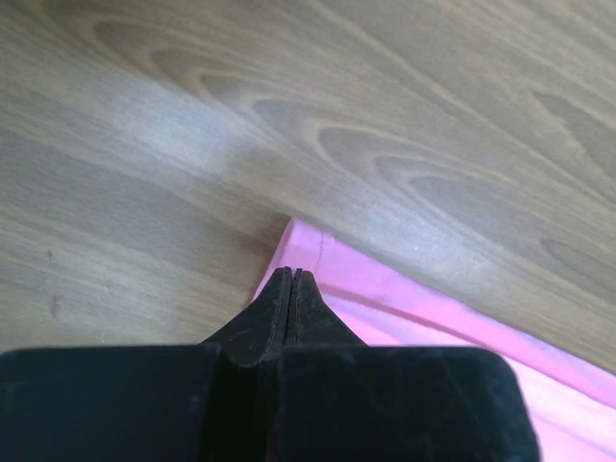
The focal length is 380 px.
The point at <384, 101> has a depth from the camera of 200 mm.
The camera is separated from the point at <479, 144> by 214 mm.
The distance from the camera to the point at <46, 308> is 182 mm.
Seen from the camera, of the point at <134, 30> and the point at <274, 337> the further one is the point at <134, 30>.
